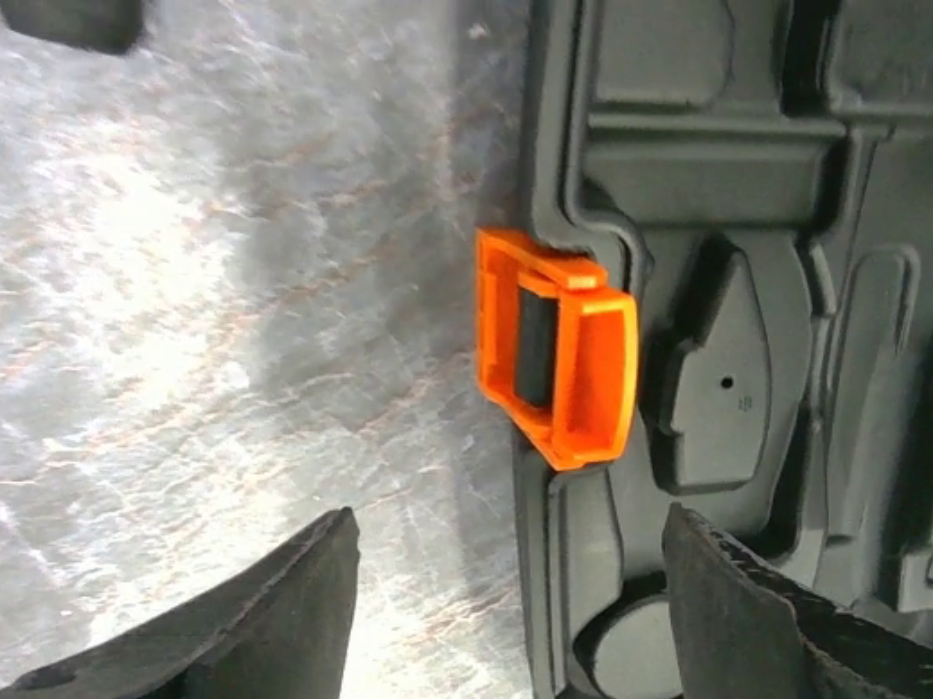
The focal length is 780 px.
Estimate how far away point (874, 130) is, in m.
0.166
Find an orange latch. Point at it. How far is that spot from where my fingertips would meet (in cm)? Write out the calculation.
Where the fingertips would meet: at (510, 530), depth: about 14.9 cm
Orange latch: at (574, 426), depth: about 14.9 cm
Forward = object depth - fingertip depth = 14.9 - 14.9 = 0.0 cm
Right of the fingertips: about 1.2 cm
Down from the fingertips: about -2.0 cm
Total distance = sqrt(forward^2 + right^2 + down^2) = sqrt(0.0^2 + 1.2^2 + (-2.0)^2) = 2.3 cm
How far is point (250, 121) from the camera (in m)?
0.150
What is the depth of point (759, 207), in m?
0.169
